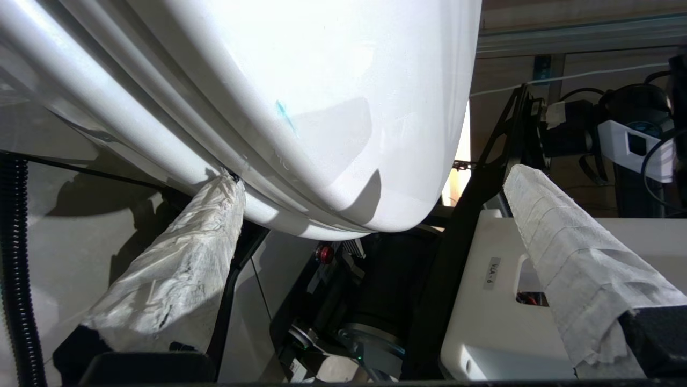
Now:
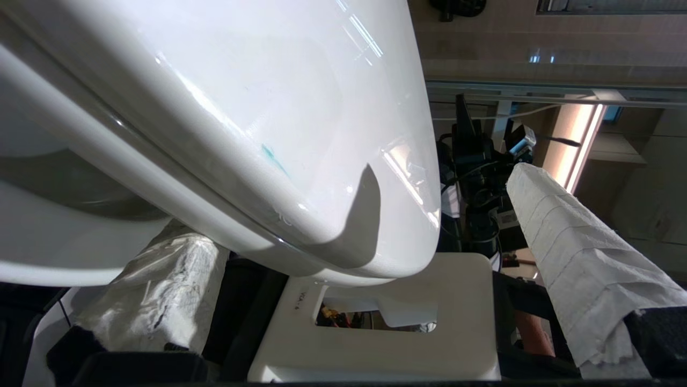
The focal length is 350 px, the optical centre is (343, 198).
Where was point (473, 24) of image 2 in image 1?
out of view
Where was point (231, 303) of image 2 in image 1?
[396, 272]
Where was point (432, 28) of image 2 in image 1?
out of view
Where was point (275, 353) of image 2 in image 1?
[468, 332]
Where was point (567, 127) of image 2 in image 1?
out of view
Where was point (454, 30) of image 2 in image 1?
out of view
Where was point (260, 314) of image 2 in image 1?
[443, 286]
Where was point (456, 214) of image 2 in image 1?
[672, 180]
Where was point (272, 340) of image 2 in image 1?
[463, 316]
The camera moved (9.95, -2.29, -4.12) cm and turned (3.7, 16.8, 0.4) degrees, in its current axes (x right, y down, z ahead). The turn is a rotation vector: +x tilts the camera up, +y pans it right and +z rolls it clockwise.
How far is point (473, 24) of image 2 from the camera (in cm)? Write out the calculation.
Match in image 1: out of view, so can't triangulate
Depth ≈ 153.9 cm
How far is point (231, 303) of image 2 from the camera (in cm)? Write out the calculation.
Match in image 1: (396, 272)
Lens distortion: small
Without the rotation = (396, 272) rotated by (-3.7, -16.8, -0.4) degrees = (293, 296)
Disparity in x = 293 − 231 = 62 px
Pixels from centre = 293 − 343 = -50 px
Depth = (focal length × move right − pixels from centre × move ahead) ÷ disparity = (350 × 9.95 − (-50) × (-4.12)) ÷ 62 = (3482.5 − 206) ÷ 62 = 3276.5 ÷ 62 = 52.8 cm
